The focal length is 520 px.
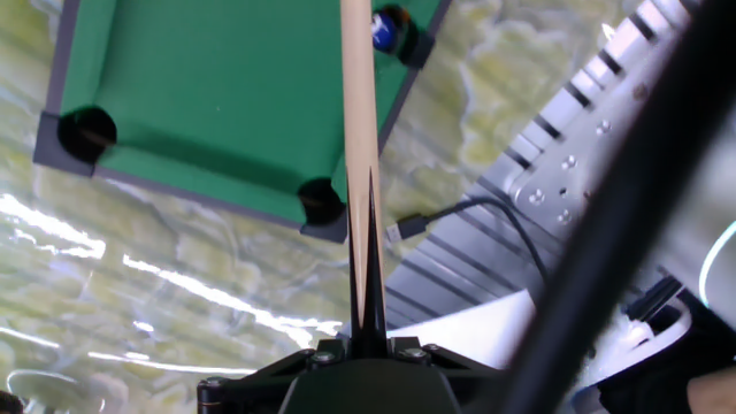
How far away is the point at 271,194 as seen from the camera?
415 mm

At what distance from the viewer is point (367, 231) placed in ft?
0.542

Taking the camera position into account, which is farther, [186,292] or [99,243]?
[186,292]

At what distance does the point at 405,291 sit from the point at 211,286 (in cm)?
21.1

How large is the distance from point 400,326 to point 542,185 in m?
0.229

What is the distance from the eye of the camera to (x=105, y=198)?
1.534ft

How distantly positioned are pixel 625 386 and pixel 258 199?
3.908ft

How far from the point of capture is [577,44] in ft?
1.543

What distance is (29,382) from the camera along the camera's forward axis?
55.3 cm

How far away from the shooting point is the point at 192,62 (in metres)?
0.368

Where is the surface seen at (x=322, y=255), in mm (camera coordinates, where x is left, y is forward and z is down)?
(52, 542, 44)

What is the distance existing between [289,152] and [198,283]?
0.201 m

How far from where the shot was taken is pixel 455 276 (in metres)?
0.590

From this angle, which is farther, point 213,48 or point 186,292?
point 186,292

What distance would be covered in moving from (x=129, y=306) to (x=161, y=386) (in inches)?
4.74

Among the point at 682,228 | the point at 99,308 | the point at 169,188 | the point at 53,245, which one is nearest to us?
the point at 169,188

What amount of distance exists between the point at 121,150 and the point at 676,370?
4.086 ft

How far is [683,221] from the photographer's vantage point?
43.5 cm

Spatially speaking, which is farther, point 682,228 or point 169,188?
point 682,228

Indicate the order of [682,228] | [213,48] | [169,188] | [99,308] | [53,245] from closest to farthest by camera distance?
[213,48] < [169,188] < [682,228] < [53,245] < [99,308]

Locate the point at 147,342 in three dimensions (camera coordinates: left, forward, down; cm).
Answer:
(24.1, 55.8, 13.7)

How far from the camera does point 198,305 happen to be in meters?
0.546

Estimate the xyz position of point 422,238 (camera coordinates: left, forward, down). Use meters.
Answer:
(-0.053, 0.553, 0.026)
